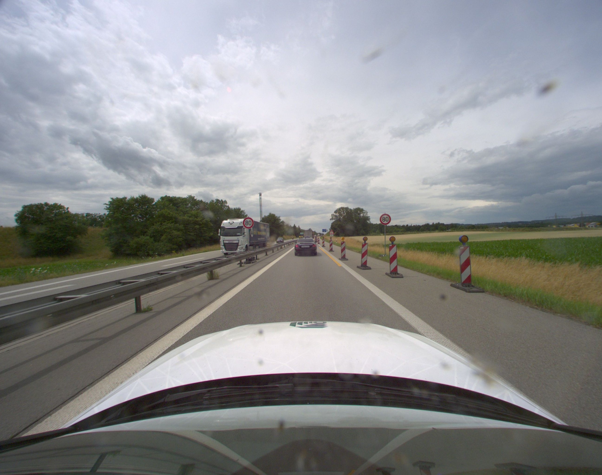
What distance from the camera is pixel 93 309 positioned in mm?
3694

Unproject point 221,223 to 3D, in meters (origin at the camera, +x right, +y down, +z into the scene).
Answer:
(-27.55, -4.04, 73.83)

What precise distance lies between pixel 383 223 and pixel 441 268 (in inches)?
265

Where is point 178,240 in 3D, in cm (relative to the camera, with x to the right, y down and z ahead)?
(-2936, 98, 5211)

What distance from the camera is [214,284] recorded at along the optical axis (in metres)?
7.93

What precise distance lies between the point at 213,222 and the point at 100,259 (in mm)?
29431

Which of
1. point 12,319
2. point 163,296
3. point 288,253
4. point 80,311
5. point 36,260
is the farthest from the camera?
point 36,260

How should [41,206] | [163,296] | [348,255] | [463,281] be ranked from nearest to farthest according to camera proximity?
[463,281]
[163,296]
[348,255]
[41,206]

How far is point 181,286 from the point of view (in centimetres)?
842

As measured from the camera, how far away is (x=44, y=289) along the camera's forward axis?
28.0ft

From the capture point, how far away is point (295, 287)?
678 cm

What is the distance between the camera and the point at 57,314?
3.28m

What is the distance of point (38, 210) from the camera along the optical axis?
51969 mm

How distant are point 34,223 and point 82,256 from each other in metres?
12.3

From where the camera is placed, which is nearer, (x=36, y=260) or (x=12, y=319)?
(x=12, y=319)

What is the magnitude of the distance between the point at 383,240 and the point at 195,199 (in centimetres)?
6356

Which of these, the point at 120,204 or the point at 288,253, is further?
the point at 120,204

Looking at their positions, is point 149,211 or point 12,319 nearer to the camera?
point 12,319

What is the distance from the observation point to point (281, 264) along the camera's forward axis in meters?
12.5

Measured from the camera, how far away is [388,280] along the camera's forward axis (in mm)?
7588

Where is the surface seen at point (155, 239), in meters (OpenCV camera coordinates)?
(-36.72, 0.90, 55.22)

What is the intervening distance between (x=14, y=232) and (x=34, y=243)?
12894mm

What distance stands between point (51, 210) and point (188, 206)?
29.5m
